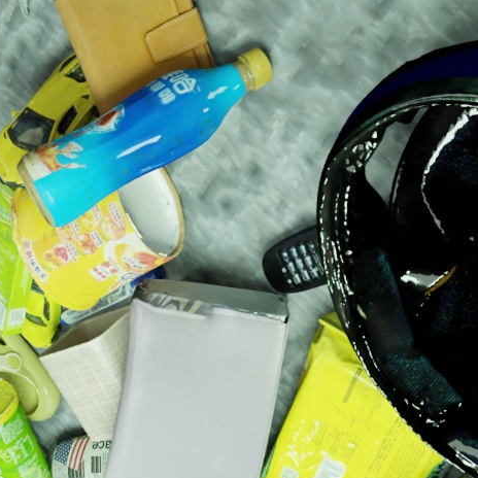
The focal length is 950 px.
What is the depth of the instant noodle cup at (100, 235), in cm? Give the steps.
Edges: (13, 239), (184, 239)
Actual size across the view: about 15.6 cm
Size in the image = 184 - 13 = 171 px
Distance = focal length * actual size / size in the image = 950 * 15.6 / 171 = 86.7 cm
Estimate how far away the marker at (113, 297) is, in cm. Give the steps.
Edges: (60, 322), (166, 273)
Actual size across the view: about 12.0 cm
Size in the image = sqrt((166 - 60)^2 + (322 - 273)^2) = 117 px
Distance = focal length * actual size / size in the image = 950 * 12.0 / 117 = 97.4 cm
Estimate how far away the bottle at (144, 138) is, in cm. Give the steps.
Edges: (32, 197), (269, 58)
Actual size across the view: about 22.2 cm
Size in the image = sqrt((269 - 32)^2 + (197 - 58)^2) = 275 px
Distance = focal length * actual size / size in the image = 950 * 22.2 / 275 = 76.7 cm
